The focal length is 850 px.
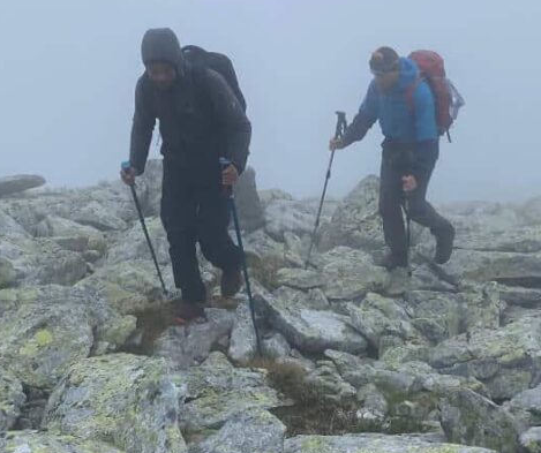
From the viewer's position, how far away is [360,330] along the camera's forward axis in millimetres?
13727

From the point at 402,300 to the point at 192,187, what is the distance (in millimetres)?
5308

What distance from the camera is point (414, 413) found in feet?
34.8

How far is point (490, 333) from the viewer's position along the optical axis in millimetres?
13353

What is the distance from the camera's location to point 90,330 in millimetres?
12088

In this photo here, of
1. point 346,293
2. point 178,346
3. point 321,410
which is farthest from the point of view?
point 346,293

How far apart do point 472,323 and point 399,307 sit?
1328mm

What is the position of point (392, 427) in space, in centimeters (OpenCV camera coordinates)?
(147, 240, 1024)

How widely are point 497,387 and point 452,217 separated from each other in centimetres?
1820

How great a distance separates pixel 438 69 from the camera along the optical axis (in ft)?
56.8

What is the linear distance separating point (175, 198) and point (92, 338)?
2.53 meters

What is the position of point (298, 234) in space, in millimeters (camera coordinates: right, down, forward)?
(699, 198, 21265)

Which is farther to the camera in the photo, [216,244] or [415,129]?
[415,129]

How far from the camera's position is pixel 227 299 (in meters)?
14.1

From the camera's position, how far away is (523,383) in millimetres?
11831

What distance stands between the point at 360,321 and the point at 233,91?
4328 mm

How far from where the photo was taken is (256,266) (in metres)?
16.7

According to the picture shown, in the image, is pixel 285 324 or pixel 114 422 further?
pixel 285 324

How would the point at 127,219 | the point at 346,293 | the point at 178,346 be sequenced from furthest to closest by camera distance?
the point at 127,219
the point at 346,293
the point at 178,346

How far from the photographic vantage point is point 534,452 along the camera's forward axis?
899cm

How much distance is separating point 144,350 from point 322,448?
425cm

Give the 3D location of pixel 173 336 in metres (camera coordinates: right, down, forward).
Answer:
(-1.44, 1.63, 12.81)

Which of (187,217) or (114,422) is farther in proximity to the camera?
(187,217)
